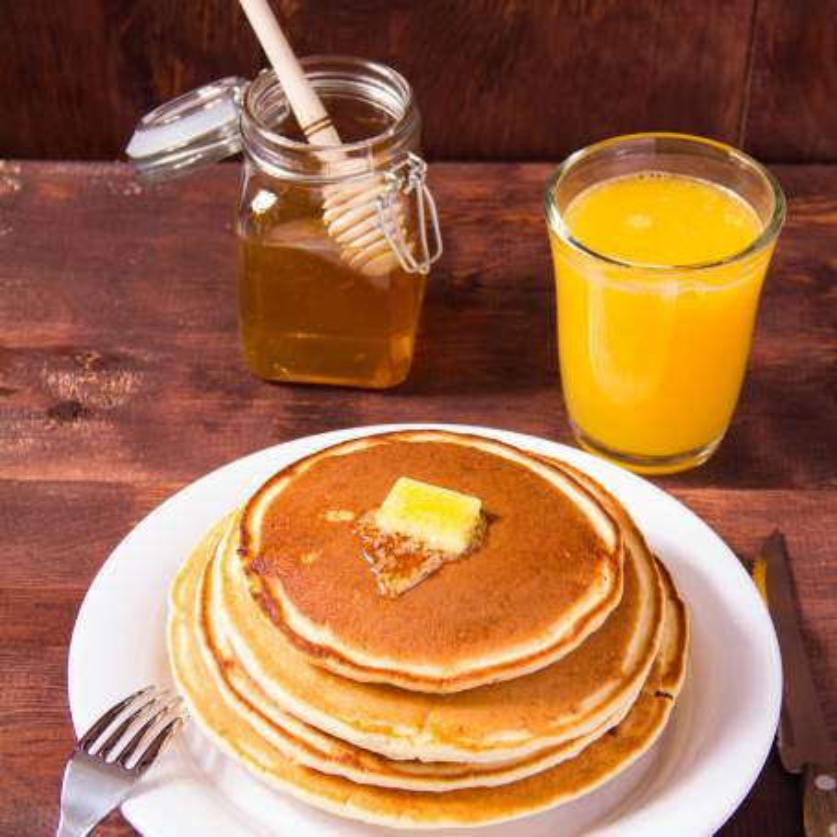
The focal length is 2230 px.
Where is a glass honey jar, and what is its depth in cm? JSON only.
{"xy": [290, 227], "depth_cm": 79.9}
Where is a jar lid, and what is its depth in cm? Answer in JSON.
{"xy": [188, 131], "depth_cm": 82.4}
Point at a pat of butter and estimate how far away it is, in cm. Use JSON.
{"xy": [430, 515], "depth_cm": 66.2}
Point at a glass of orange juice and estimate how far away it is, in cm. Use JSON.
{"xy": [657, 292], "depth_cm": 75.5}
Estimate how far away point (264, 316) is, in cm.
82.0
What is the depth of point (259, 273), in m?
0.811
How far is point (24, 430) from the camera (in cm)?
81.5
